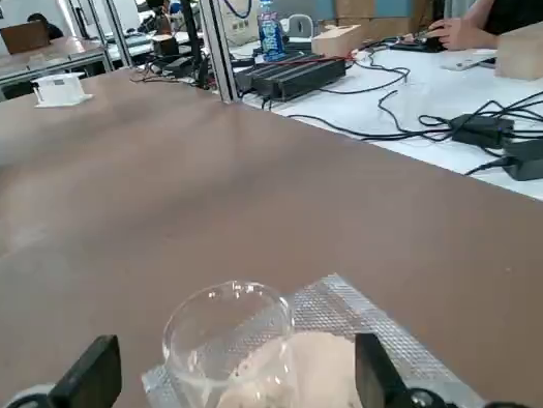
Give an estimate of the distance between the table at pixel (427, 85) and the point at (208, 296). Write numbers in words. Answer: Ninety-one centimetres
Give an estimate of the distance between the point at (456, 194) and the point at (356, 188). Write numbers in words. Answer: Thirteen centimetres
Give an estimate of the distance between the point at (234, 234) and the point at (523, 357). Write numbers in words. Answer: Thirty-four centimetres
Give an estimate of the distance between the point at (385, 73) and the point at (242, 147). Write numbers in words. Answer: Fifty-five centimetres
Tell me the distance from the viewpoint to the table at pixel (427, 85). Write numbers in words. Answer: Ninety-six centimetres
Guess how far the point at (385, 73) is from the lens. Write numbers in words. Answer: One hundred eleven centimetres
